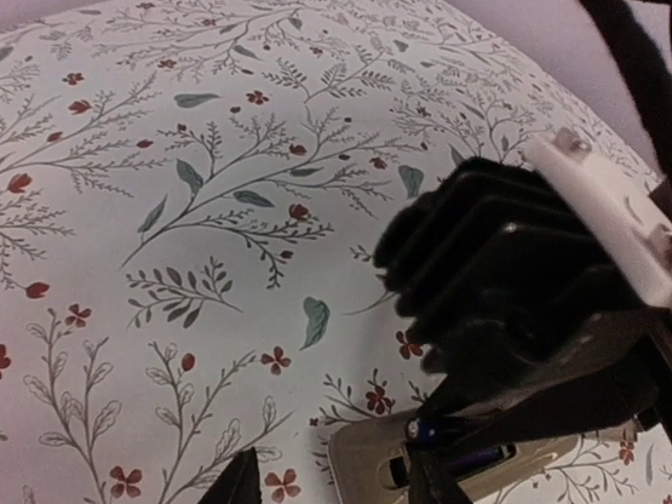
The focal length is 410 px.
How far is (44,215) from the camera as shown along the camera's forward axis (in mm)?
180

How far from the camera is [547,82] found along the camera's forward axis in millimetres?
515

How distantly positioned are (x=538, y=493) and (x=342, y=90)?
311 mm

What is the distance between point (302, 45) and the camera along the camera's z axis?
1.149 feet

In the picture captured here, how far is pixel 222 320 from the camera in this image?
0.180m

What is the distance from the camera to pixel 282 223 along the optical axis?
0.222 m

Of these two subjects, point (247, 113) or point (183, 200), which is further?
point (247, 113)

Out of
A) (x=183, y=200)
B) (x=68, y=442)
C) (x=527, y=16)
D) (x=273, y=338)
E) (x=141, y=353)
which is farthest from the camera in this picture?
(x=527, y=16)

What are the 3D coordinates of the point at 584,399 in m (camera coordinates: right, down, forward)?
(0.070, 0.041, 0.097)

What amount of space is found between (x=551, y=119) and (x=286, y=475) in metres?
0.468

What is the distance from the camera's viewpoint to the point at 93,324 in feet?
0.522

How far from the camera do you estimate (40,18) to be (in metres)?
0.284

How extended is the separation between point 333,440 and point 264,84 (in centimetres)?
25.4

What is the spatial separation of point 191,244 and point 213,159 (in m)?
0.063

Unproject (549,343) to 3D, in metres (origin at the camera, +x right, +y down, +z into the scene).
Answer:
(0.027, 0.011, 0.047)

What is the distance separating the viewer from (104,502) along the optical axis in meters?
0.120

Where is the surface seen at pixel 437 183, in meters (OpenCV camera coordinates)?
(0.071, -0.048, 0.282)

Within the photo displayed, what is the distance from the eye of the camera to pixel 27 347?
0.142m

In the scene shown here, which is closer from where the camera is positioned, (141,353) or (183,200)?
(141,353)

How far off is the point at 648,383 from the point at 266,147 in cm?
23.5

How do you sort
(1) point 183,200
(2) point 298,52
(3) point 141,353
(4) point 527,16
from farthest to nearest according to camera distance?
(4) point 527,16
(2) point 298,52
(1) point 183,200
(3) point 141,353

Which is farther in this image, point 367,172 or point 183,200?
point 367,172

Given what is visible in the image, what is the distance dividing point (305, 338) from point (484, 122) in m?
0.286
